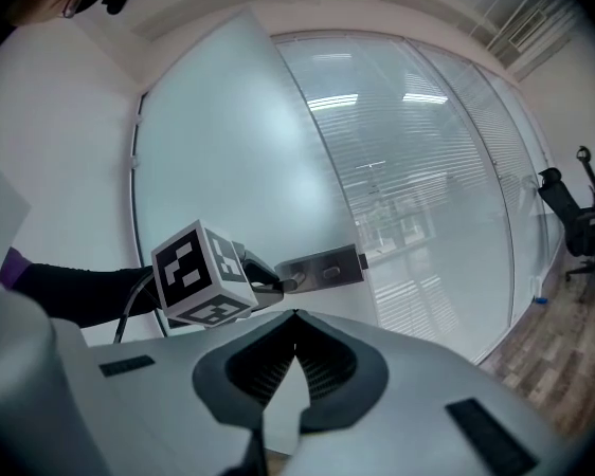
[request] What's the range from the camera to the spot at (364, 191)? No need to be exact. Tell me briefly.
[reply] Estimated at 57 cm.
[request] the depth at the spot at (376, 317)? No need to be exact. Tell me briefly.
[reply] Close to 56 cm.
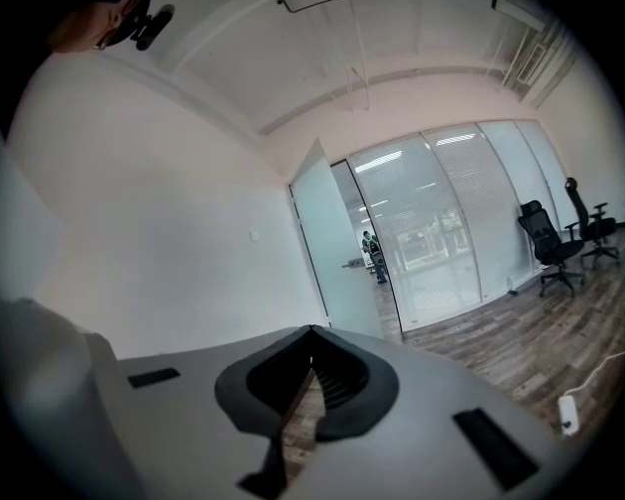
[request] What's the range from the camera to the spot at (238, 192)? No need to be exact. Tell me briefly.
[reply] Estimated at 117 cm.
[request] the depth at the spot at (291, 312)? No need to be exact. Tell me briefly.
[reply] Close to 135 cm.
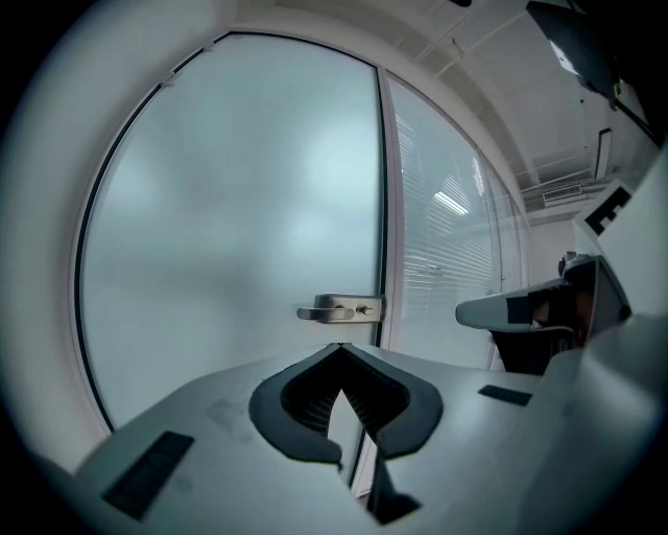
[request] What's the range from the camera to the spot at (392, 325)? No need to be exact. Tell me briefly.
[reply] Estimated at 42 cm.
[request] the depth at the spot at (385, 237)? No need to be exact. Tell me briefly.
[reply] Close to 44 cm.
